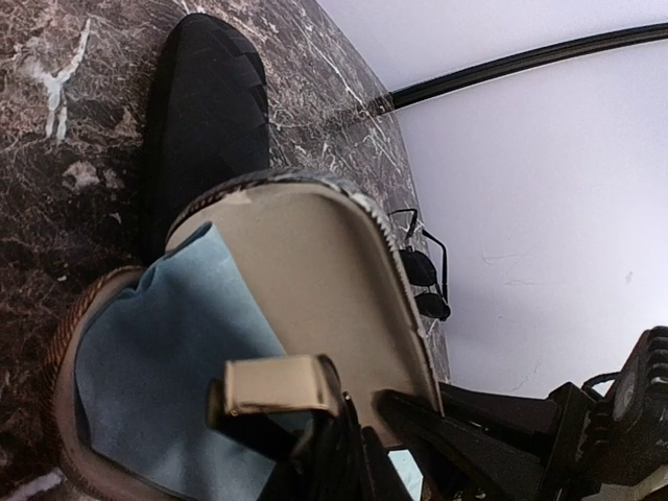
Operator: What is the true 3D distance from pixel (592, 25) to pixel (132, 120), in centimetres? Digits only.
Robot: 87.5
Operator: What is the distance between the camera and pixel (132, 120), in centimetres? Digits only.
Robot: 14.1
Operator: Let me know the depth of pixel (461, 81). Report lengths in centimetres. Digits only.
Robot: 69.7
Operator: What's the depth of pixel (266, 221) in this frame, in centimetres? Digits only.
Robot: 8.6
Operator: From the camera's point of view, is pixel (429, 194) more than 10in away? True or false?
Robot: True.
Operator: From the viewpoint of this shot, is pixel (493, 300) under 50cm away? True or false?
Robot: False.
